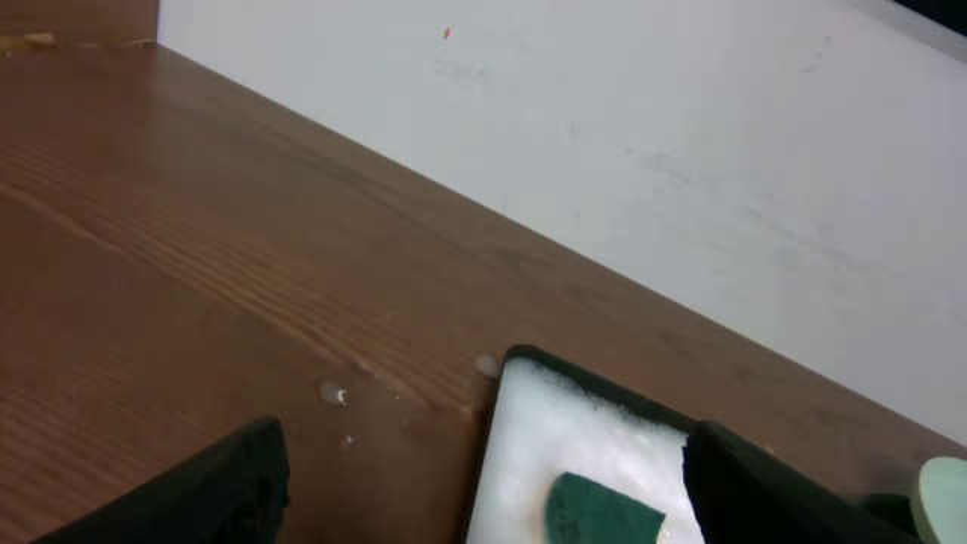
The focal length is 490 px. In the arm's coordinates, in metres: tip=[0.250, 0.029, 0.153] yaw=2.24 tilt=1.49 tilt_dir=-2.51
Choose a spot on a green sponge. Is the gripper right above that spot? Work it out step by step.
Green sponge: pixel (593, 516)
Where the gripper would land: below the picture
Gap right in the picture ≈ 0.124 m
Gap up in the picture ≈ 0.096 m
Picture right, in the arm's axes = (cos(yaw), sin(yaw)) = (cos(2.24), sin(2.24)) = (-0.620, 0.784)
Picture up, in the arm's axes = (-sin(yaw), cos(yaw)) = (-0.784, -0.620)
Move = gap right × picture right + gap up × picture up = 0.124 × (-0.620, 0.784) + 0.096 × (-0.784, -0.620) = (-0.152, 0.038) m
New position = tip + move = (0.250, 0.029) + (-0.152, 0.038) = (0.098, 0.067) m
Distance to move = √((-0.152)² + 0.038²) = 0.157 m
Lined up (within 0.02 m)? 0.157 ≥ 0.02, so no
